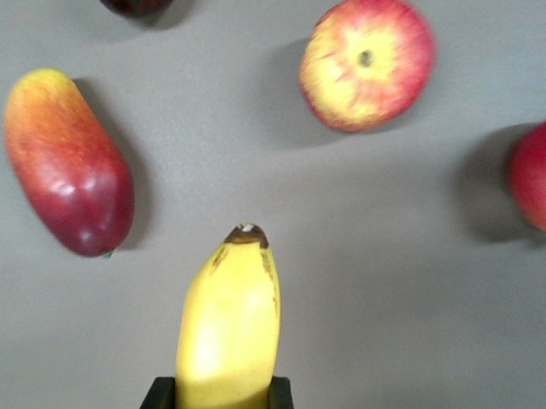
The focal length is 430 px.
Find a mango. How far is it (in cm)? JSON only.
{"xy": [66, 162], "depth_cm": 25.4}
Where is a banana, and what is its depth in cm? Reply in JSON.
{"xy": [228, 339], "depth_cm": 14.8}
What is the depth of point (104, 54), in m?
0.292
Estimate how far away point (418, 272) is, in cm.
30.9
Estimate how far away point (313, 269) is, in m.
0.313
